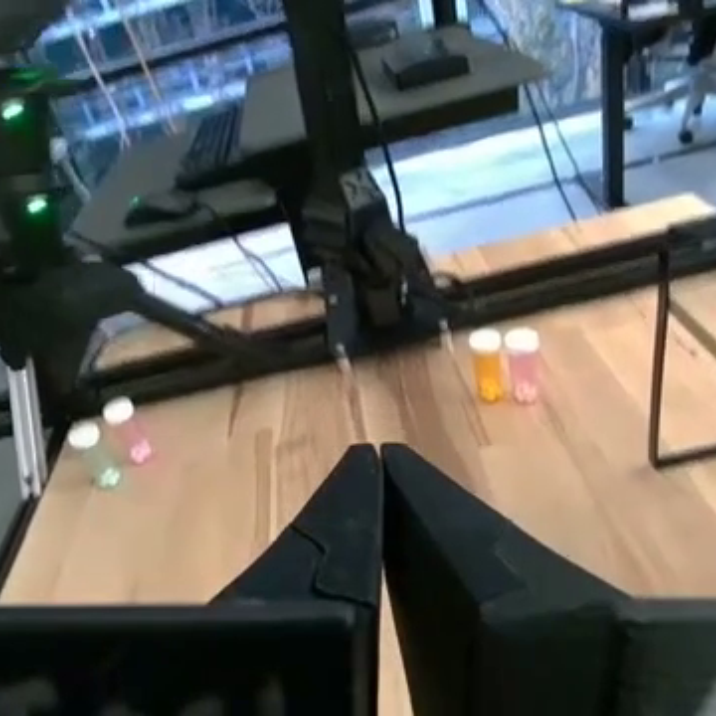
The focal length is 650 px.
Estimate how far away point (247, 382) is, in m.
0.681
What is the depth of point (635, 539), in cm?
42.1
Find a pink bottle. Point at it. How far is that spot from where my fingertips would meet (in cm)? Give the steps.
Where the fingertips would meet: pixel (387, 468), depth ≈ 10.9 cm
Pink bottle: pixel (120, 410), depth ≈ 59.1 cm
Forward = object depth - fingertip depth = 59.1 - 10.9 = 48.2 cm
Right of the fingertips ≈ -19.8 cm
Down from the fingertips ≈ 3.0 cm
Distance = √(forward² + right² + down²) = √(48.2² + (-19.8)² + 3.0²) = 52.2 cm
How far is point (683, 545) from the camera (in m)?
0.409
